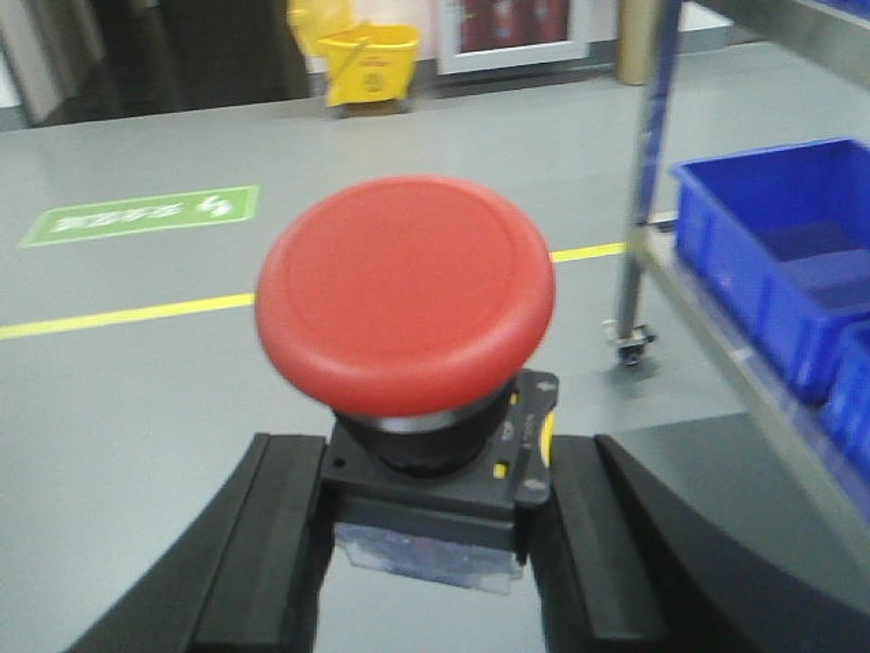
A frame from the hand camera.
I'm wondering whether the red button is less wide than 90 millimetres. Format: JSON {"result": true}
